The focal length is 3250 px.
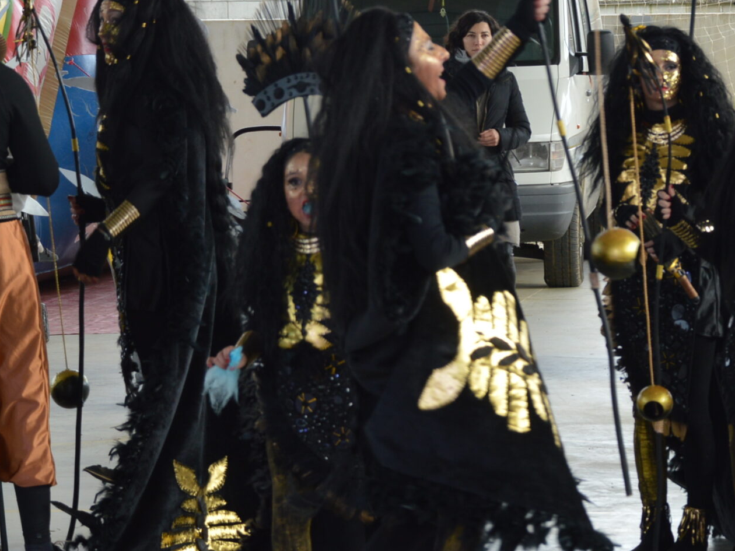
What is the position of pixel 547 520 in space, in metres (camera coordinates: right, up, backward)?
(0.39, -0.53, -7.03)

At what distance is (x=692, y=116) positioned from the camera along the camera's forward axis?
33.6 feet

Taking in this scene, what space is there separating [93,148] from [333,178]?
52.1ft

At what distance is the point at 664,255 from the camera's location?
9964mm

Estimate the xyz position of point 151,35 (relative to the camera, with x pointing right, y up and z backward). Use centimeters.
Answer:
(-65, 73, -988)

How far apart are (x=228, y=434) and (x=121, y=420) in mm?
5233

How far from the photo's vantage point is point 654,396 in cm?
906

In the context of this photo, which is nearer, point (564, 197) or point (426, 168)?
point (426, 168)

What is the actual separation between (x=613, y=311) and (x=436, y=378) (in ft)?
11.1

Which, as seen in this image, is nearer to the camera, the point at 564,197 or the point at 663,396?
the point at 663,396

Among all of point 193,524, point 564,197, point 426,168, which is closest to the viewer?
point 426,168

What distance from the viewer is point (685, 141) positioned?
10.2 meters

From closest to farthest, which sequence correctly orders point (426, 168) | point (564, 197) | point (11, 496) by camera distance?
point (426, 168)
point (11, 496)
point (564, 197)

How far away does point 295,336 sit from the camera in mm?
8429

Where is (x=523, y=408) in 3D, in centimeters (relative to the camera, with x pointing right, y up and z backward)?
(34, -29, -713)

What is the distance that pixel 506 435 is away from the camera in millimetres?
7076

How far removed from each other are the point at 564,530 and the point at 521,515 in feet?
0.34

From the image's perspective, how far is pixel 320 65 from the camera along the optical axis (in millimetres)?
7454

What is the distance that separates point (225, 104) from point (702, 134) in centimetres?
150

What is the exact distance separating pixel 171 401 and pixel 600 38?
1.72 m

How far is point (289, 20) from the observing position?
9.23 m

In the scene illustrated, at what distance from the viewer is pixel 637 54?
10.0m
